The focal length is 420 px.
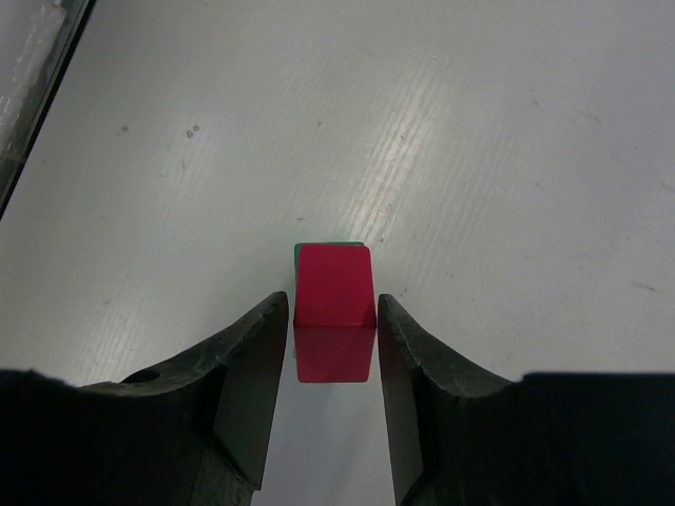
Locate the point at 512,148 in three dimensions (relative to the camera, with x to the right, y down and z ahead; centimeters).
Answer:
(10.2, -6.3, 25.5)

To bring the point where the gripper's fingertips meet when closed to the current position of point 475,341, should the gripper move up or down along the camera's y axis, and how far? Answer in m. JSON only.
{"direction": "down", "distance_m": 0.037}

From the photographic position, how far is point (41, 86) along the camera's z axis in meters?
0.242

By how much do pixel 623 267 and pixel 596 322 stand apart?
0.039m

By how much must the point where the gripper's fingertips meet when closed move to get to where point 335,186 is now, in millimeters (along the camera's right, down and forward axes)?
(-1, -58, 101)

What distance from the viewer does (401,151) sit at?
0.252m

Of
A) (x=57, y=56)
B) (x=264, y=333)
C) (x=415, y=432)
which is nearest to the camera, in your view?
(x=415, y=432)

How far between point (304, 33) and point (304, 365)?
0.659 feet

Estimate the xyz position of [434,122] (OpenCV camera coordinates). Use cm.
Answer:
(5.3, -7.8, 25.3)

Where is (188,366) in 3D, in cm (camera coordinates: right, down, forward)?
(-3.2, 2.3, 8.2)

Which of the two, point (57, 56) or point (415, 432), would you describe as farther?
point (57, 56)

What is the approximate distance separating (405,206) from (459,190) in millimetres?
35

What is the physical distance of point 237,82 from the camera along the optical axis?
0.815ft

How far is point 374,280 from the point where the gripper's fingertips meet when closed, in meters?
0.104

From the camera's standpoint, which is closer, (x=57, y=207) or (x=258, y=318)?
(x=258, y=318)

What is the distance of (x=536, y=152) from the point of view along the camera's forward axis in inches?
10.06

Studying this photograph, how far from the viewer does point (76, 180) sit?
9.61 inches

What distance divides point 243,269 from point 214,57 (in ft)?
0.423

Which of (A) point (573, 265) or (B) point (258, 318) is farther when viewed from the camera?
(A) point (573, 265)

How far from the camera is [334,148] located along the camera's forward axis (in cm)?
25.1

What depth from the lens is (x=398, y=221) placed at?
9.91 inches

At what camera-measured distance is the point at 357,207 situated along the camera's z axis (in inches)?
9.88

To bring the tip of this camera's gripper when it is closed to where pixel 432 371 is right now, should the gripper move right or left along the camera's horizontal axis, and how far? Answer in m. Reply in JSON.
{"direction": "right", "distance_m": 0.022}

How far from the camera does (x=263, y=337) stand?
0.108 m

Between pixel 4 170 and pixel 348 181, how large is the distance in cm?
20.3

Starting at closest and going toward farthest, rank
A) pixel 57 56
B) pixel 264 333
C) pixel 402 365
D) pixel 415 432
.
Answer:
1. pixel 415 432
2. pixel 402 365
3. pixel 264 333
4. pixel 57 56

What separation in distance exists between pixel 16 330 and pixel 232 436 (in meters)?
0.236
